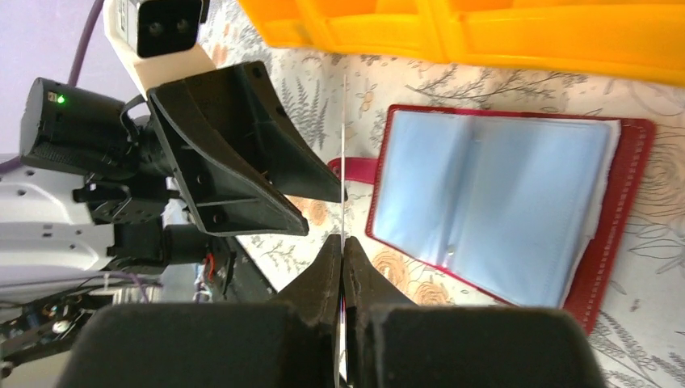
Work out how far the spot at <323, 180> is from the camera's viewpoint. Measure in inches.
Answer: It's 9.3 inches away.
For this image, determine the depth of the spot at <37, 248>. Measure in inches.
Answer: Roughly 15.0 inches.
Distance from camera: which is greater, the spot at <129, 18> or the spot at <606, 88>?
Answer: The spot at <129, 18> is further.
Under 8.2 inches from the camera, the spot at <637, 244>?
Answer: yep
